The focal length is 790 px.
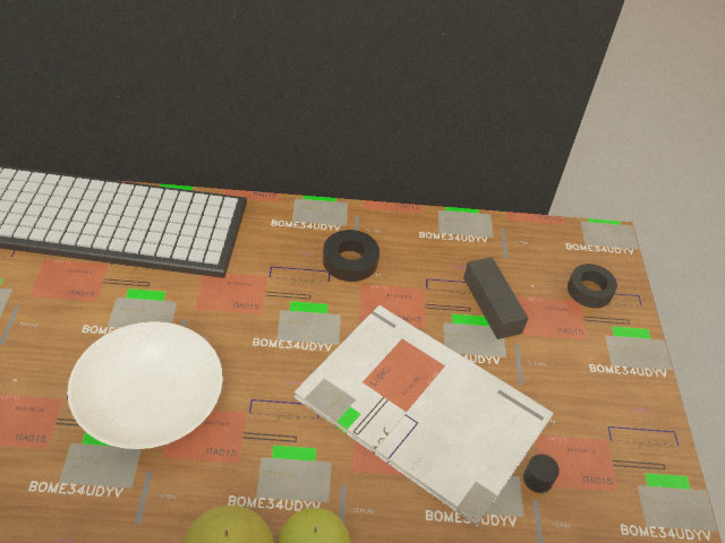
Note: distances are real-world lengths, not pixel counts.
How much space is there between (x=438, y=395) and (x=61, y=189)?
53.2 cm

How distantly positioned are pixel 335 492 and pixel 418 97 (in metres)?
0.76

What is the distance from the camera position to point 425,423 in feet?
2.65

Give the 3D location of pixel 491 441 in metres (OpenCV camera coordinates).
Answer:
(0.129, 0.172, 0.800)

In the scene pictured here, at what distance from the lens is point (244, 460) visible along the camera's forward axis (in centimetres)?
77.4

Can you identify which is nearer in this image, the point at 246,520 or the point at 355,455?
the point at 246,520

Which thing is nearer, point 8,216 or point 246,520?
point 246,520

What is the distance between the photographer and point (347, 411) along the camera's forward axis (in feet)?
2.66

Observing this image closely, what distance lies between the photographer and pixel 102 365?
812mm

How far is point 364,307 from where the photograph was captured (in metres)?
0.92

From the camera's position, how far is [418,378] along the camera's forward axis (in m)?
0.84

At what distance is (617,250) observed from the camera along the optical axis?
1013 millimetres

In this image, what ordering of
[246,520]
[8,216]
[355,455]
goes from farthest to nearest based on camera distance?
1. [8,216]
2. [355,455]
3. [246,520]

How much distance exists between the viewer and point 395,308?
0.92 m

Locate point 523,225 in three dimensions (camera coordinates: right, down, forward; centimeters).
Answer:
(20.9, -5.9, 102.9)

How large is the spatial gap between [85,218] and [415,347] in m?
0.43

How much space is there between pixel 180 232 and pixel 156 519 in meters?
0.36

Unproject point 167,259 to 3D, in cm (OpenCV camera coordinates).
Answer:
(-22.8, -1.4, 92.1)

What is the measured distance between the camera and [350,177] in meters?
1.45

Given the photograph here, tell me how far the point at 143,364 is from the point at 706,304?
5.240 ft

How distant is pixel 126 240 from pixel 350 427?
359 mm

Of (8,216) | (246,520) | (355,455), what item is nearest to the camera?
(246,520)
